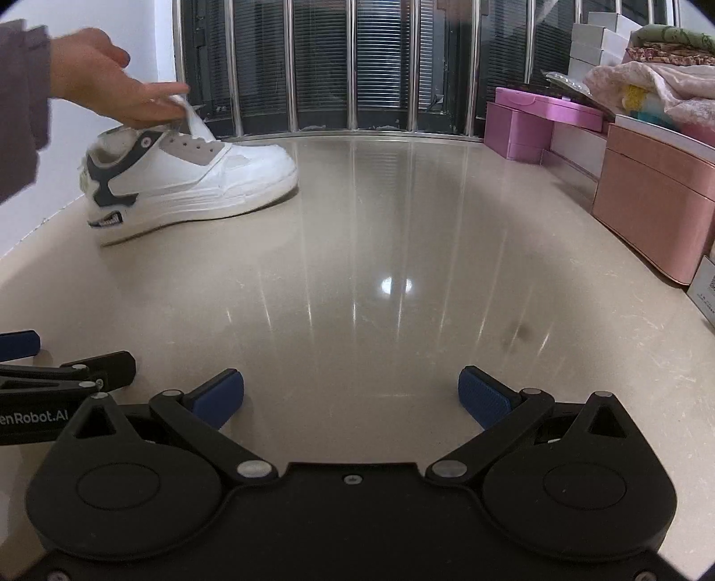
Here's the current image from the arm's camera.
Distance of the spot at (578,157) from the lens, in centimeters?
38.9 cm
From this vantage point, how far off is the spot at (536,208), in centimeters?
32.1 cm
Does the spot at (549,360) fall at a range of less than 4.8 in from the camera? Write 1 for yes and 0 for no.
0
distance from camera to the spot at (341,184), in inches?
14.2 in
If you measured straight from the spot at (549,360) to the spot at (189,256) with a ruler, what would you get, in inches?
10.1 in
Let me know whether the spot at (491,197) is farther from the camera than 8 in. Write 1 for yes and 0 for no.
1
